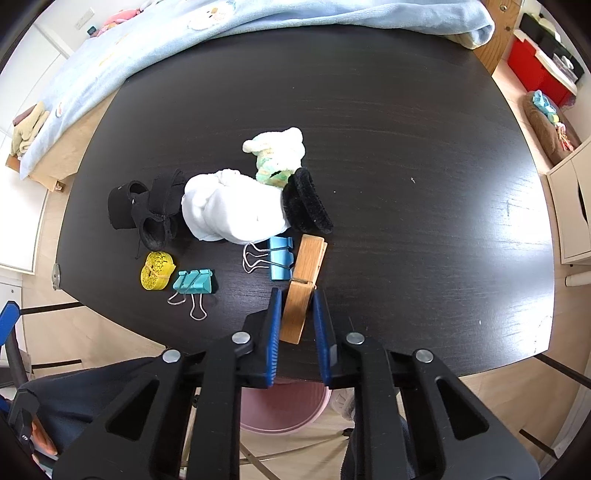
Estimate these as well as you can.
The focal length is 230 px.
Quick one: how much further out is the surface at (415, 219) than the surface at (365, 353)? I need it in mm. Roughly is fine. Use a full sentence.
The front-to-back separation from the surface at (365, 353) back to the surface at (415, 219) is 60 millimeters.
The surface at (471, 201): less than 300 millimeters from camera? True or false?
True.
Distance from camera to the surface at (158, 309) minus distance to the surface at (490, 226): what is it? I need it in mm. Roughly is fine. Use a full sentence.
Relative to the surface at (490, 226), the surface at (158, 309) is further back by 27 millimeters.
